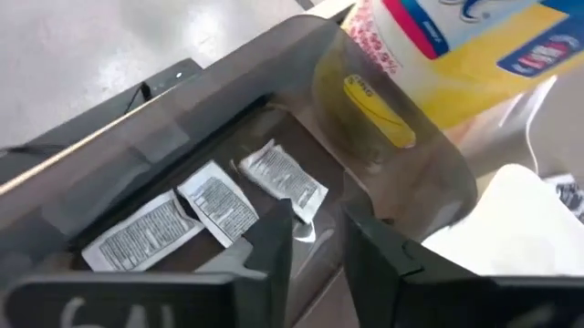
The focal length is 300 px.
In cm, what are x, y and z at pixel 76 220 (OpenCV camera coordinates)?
(-11.0, 2.8, 14.8)

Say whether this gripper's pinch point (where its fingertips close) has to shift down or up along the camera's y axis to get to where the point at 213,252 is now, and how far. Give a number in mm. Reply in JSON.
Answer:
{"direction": "down", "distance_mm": 32}

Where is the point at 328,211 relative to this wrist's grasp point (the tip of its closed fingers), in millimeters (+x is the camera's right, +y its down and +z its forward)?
(14, 12, 96)

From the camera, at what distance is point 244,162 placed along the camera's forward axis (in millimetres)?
194

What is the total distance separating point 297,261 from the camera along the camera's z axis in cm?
18.9

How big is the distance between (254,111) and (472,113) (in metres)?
0.133

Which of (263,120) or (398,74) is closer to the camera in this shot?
(398,74)

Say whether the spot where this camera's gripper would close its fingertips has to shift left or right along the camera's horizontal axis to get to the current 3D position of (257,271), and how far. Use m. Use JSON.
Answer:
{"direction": "left", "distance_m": 0.017}

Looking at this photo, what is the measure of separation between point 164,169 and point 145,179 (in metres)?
0.012

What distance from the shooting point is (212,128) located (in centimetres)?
18.5

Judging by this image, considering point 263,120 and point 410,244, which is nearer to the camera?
point 410,244

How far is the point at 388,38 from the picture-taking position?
5.80 inches

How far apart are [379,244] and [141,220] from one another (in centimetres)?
14.1

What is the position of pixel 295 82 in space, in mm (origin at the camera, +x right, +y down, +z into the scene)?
(1, -57, 200)

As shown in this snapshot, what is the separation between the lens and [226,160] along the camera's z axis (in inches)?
7.55

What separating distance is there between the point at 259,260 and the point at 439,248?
0.128 metres

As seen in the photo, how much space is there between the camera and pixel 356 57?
0.541ft

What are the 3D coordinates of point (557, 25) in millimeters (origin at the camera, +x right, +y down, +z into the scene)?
(95, -51, 105)

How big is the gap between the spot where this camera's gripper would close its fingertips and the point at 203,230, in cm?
9.3

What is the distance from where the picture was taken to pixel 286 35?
0.152 m

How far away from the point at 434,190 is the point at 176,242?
15.6 cm

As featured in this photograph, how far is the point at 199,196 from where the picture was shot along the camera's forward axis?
0.584ft

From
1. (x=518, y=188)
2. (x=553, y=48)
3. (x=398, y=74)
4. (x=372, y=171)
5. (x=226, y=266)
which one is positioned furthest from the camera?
(x=372, y=171)

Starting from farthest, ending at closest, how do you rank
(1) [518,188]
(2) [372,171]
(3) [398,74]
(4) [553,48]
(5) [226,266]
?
1. (2) [372,171]
2. (1) [518,188]
3. (3) [398,74]
4. (4) [553,48]
5. (5) [226,266]

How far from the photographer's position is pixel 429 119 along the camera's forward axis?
0.528 ft

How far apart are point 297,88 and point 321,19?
59mm

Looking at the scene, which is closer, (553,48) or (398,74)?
(553,48)
